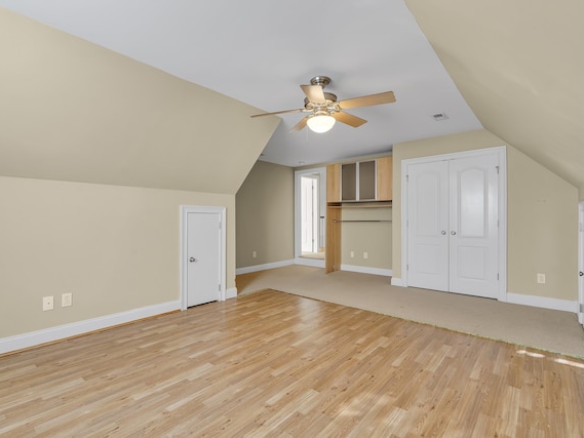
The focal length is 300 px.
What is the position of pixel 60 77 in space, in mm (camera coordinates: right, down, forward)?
(-1811, -1103, 2258)

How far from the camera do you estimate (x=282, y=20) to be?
2.01m

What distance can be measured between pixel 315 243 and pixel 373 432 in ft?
22.3

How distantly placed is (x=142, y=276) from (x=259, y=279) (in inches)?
104

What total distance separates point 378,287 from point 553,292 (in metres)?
2.28

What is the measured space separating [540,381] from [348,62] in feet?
9.66

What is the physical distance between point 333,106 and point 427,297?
333cm

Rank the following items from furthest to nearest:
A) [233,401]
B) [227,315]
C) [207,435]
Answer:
[227,315], [233,401], [207,435]

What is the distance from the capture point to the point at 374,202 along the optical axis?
6.52 meters

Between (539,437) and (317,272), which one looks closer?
(539,437)

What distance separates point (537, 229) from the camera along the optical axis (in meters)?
4.28

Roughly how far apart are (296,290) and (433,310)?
6.78 feet

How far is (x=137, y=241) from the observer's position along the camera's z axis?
3.59 meters

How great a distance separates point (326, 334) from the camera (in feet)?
10.6

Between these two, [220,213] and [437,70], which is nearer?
[437,70]

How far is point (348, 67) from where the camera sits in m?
2.66

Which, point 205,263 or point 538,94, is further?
point 205,263

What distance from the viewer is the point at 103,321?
3273 millimetres

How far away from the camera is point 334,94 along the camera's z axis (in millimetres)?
2937

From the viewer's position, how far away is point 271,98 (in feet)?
11.0

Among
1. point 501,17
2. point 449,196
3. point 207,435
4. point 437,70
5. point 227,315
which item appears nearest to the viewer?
point 501,17

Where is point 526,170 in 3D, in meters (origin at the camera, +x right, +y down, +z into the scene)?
(3.23, -0.67, 4.34)

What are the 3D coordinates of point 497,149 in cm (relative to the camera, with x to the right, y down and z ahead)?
(295, -101, 451)
